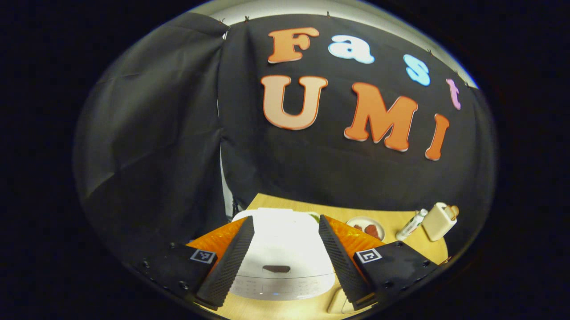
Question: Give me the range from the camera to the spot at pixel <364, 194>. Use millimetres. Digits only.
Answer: 688

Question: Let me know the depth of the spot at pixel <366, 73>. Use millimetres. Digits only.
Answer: 444

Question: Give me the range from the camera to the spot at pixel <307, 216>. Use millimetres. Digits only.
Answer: 401

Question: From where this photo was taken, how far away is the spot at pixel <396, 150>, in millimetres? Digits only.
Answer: 539

